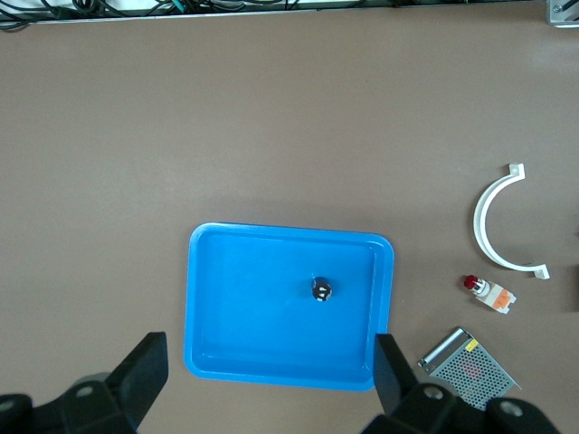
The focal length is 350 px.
The distance from the camera to the spot at [118, 392] is 11 centimeters.
The spot at [272, 416] is at a depth of 61 centimeters.
Going straight from the spot at [393, 161] to the spot at [272, 416] covers 48 centimeters.
